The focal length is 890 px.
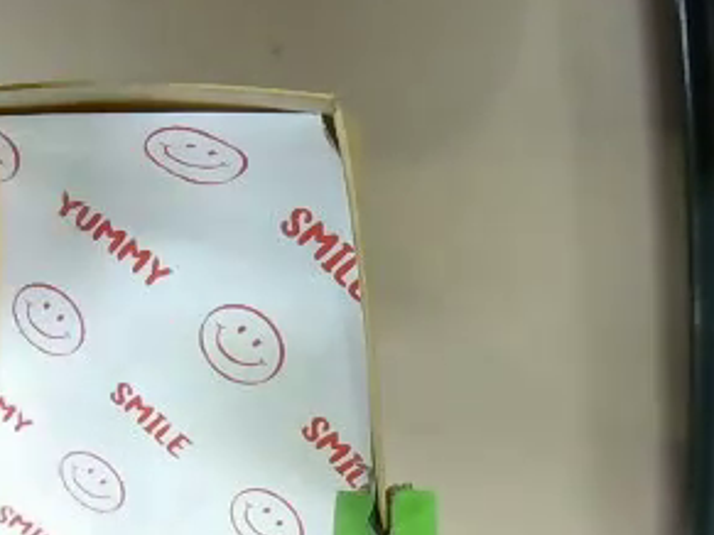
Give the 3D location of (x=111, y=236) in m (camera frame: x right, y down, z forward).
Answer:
(-0.044, -0.006, 0.157)

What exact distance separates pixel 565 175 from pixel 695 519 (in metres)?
0.174

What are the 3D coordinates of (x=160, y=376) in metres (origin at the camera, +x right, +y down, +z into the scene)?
(-0.038, 0.021, 0.167)

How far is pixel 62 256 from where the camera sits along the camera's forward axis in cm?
16.2

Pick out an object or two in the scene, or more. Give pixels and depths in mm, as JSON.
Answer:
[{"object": "cardboard box", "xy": [158, 386], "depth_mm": 168}]

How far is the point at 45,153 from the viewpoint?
155mm

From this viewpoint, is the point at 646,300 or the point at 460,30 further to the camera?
the point at 646,300

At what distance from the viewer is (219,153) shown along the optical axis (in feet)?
0.484

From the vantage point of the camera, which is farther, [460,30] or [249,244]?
[460,30]

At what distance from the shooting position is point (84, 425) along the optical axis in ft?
0.581

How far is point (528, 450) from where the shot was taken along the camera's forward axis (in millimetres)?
387

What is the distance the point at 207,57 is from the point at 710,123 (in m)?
0.198

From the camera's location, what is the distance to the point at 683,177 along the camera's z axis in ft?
1.100

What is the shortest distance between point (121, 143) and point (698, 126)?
0.246m

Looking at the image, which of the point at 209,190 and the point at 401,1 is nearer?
the point at 209,190

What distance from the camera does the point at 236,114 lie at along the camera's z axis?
14.5 centimetres

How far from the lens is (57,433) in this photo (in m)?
0.180

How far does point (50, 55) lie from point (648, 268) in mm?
261
